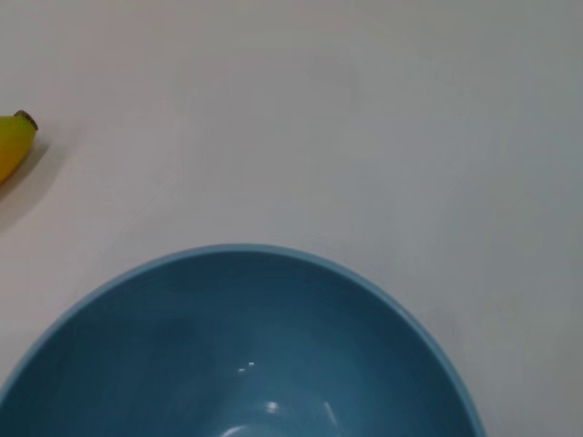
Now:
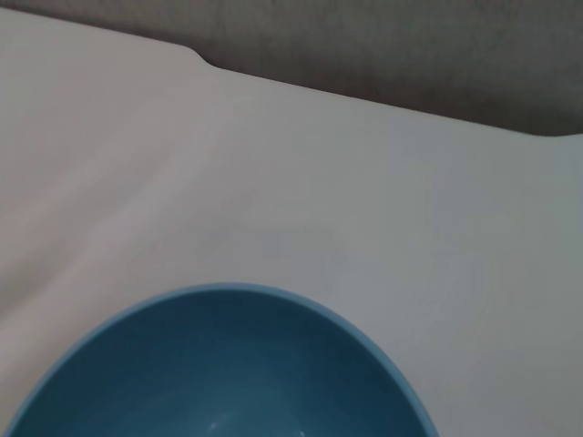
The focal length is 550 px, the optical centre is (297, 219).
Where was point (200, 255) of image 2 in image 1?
[159, 77]
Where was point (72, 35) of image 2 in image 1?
out of view
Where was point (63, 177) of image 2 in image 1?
out of view
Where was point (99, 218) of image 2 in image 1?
[33, 35]
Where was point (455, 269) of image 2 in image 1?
[464, 83]
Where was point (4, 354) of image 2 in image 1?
out of view
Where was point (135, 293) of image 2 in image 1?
[83, 124]
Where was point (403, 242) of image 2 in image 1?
[403, 54]
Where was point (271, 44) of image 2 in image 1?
out of view
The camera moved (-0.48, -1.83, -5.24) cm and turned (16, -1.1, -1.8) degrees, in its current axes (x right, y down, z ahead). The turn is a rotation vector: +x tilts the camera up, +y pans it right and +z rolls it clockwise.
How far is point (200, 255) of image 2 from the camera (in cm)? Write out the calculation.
Same point in image 1: (159, 77)
Lens distortion: small
Corrected for the turn = (159, 77) rotated by (-16, 1.1, 1.8) degrees = (176, 230)
Shift in y = 230 - 255 = -25 px
Pixels from centre = 230 - 219 = 11 px
Depth = (focal length * move down - pixels from centre * move ahead) / shift = (550 * (-1.83) - 11 * (-5.24)) / (-25) = (-1006.5 - (-57.64)) / (-25) = -948.86 / (-25) = 38.0 cm
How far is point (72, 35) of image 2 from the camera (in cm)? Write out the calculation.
Same point in image 1: out of view, so can't triangulate
Estimated depth ≈ 59.8 cm
